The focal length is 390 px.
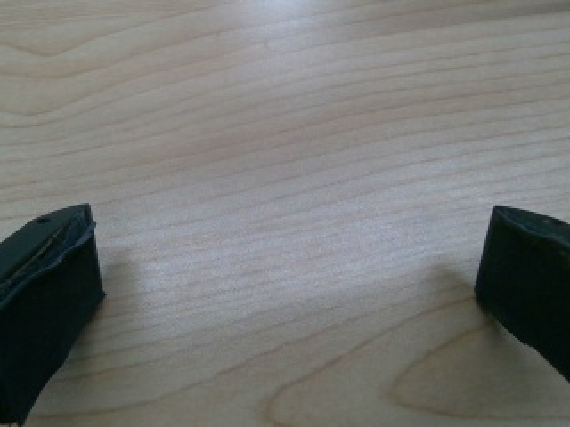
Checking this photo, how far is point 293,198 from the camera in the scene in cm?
10.8

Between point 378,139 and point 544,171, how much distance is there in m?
0.047

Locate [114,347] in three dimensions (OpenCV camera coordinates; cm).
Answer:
(-4.1, 3.2, 8.8)

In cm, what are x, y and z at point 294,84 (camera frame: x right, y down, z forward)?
(0.3, -4.1, 12.5)

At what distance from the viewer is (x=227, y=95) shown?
121 mm

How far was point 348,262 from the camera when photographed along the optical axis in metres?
0.102

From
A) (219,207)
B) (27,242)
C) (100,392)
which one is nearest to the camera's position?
(27,242)

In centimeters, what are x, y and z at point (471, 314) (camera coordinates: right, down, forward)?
(4.5, 2.5, 9.9)

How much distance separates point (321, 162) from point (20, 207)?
0.282ft

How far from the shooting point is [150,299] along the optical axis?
94 millimetres

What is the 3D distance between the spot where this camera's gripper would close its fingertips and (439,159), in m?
0.052

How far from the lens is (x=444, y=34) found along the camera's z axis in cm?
13.8

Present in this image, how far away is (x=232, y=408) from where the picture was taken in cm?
8.5

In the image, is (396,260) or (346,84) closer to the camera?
(396,260)

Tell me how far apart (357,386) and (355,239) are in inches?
1.42

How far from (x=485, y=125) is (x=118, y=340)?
0.121 metres

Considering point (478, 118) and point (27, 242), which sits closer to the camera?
point (27, 242)

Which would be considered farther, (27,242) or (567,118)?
(567,118)

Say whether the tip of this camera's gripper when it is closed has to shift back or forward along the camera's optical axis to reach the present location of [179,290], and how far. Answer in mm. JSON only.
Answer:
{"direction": "back", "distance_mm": 19}

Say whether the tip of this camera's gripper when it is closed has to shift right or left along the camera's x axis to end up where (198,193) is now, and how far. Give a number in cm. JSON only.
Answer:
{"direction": "left", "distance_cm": 2.3}

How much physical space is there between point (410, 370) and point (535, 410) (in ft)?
0.089

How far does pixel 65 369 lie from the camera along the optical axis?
85mm

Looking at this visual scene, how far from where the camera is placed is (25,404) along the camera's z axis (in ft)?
0.194

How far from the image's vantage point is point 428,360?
0.093 meters

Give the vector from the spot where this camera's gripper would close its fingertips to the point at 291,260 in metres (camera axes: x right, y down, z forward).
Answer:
(0.003, 0.005, -0.013)

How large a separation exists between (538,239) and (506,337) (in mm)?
36

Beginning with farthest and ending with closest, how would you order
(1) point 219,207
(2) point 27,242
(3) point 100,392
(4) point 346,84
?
(4) point 346,84, (1) point 219,207, (3) point 100,392, (2) point 27,242
